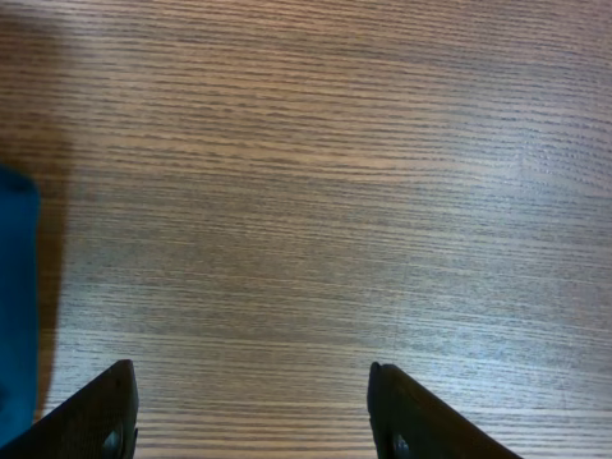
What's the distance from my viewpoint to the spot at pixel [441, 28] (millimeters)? Its depth is about 180 mm.
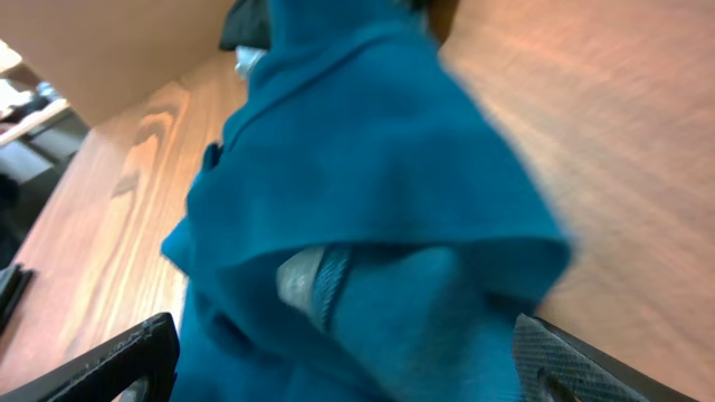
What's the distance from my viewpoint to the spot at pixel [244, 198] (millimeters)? Its depth is about 140 mm.
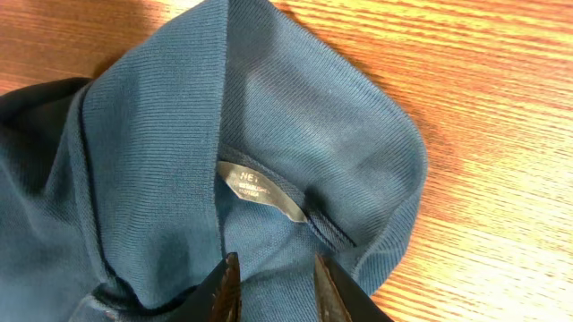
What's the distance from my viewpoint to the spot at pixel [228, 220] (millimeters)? Its depth is about 160 mm.
